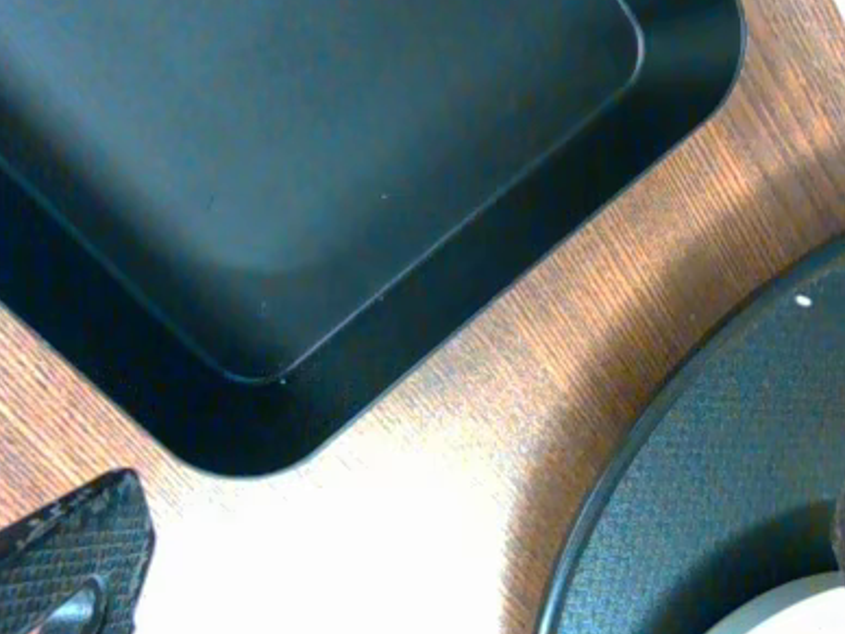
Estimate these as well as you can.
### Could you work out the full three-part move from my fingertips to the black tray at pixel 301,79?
5.7 centimeters to the left, 2.8 centimeters up, 13.6 centimeters forward.

